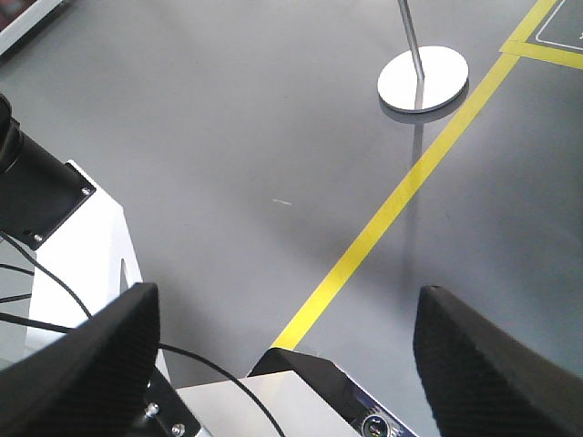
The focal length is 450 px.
In the comparison between pixel x=100, y=348 and pixel x=137, y=165, the closer to the camera is pixel x=100, y=348.
Pixel x=114, y=77 appears at a camera distance of 2.26m.
The z-distance from the camera to pixel x=178, y=221 is 1.53m.
In this image, the depth of pixel x=146, y=312 is roughly 0.11m.
Pixel x=167, y=416 appears at a camera distance of 0.36m.
The distance between the camera and pixel x=326, y=231 comes out to 1.28m.
